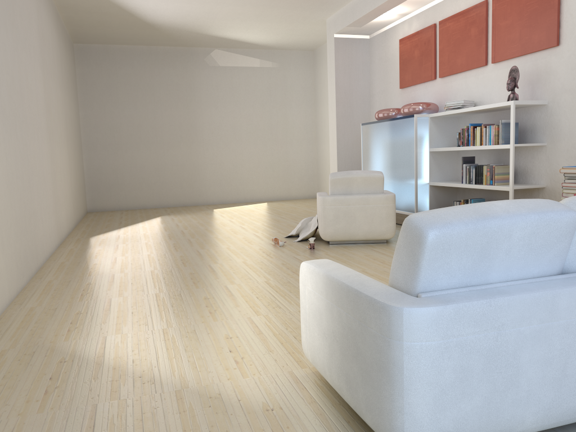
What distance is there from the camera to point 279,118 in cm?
1202

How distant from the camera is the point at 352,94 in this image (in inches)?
366

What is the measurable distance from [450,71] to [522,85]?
138 centimetres

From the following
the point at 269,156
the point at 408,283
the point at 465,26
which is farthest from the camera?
the point at 269,156

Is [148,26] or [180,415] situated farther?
[148,26]

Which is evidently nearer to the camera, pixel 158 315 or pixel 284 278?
pixel 158 315

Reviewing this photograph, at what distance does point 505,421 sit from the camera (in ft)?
5.44

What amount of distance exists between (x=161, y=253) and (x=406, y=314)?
15.0ft

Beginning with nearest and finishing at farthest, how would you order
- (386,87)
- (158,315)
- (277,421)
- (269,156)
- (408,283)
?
(408,283) < (277,421) < (158,315) < (386,87) < (269,156)

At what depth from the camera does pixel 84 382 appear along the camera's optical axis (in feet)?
7.86

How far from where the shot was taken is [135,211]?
10.7 meters

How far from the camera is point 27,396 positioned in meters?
2.28

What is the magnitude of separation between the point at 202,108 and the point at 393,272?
1029 centimetres

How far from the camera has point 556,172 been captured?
17.8 ft

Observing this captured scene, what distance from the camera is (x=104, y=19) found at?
348 inches

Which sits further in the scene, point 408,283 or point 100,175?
point 100,175

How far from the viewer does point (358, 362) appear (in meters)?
1.78

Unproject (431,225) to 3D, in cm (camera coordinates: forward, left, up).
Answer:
(161, -46, -3)

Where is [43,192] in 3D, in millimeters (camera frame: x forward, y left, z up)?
(5632, 2759, 264)

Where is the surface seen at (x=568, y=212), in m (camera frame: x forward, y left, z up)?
(1.75, -0.99, 0.01)

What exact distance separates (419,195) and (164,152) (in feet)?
21.2

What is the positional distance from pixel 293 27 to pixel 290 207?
3.59 m

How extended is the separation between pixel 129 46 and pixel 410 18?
6.16 metres
